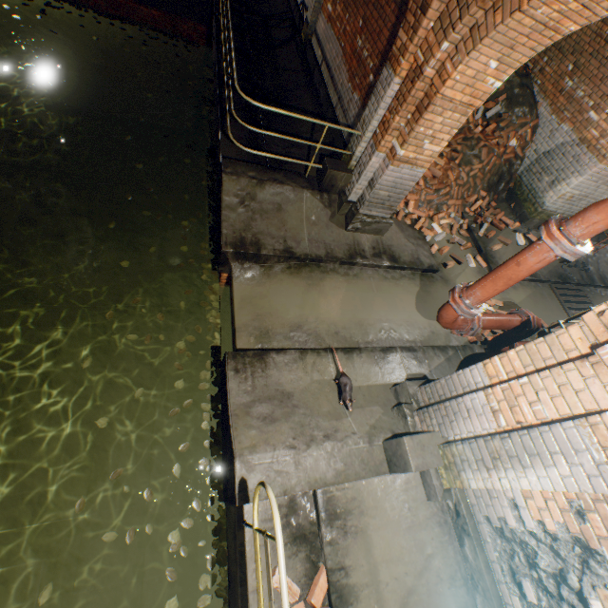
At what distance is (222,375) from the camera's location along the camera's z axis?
13.5 ft

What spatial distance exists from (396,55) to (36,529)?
34.6 feet

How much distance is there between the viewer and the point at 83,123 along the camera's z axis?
10773 millimetres

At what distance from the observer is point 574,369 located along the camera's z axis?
90.7 inches

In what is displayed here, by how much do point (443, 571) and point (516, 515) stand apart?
3.31 feet

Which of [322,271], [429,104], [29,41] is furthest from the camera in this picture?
[29,41]

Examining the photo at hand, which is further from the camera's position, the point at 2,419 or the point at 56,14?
the point at 56,14

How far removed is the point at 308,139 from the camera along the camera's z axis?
6363 millimetres

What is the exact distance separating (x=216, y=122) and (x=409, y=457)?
24.2 feet

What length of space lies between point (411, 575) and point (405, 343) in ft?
9.88

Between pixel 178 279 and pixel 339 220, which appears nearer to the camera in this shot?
pixel 339 220

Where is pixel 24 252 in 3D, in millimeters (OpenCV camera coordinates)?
(-8067, -1493, 8766)

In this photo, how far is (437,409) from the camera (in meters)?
3.51

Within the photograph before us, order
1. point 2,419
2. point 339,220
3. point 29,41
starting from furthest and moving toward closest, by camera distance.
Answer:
point 29,41
point 2,419
point 339,220

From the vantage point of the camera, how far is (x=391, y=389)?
4.35m

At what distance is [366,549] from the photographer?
10.4ft

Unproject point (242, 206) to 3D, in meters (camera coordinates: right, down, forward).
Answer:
(-1.03, -1.63, 5.09)

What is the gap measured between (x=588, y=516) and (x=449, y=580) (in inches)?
61.8

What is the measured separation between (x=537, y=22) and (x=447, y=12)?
991 mm

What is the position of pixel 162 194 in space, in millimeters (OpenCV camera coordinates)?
(-5090, -3959, 10969)

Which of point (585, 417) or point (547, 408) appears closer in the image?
point (585, 417)

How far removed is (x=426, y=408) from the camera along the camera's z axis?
3.68 m

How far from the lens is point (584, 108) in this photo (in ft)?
21.7
